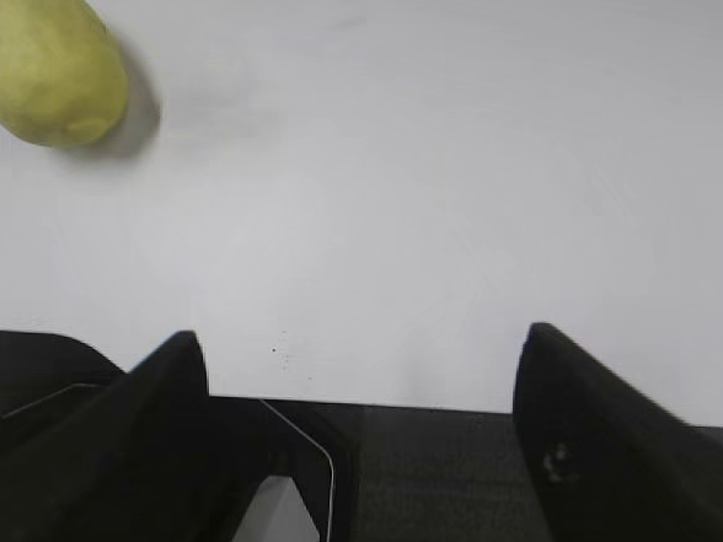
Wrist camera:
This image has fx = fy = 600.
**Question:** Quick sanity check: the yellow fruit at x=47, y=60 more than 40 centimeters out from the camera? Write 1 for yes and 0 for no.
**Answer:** 0

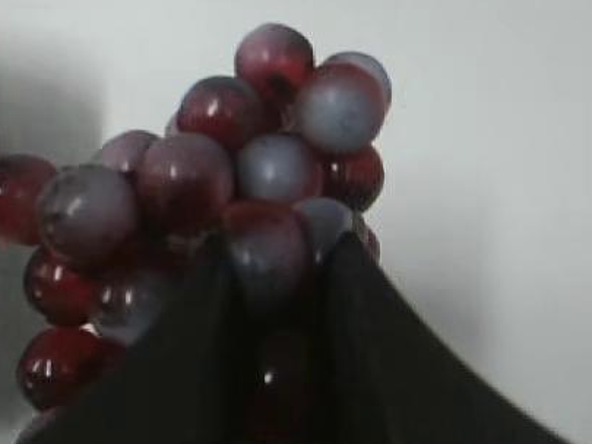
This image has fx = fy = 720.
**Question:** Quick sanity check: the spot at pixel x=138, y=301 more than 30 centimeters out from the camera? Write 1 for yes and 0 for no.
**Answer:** 0

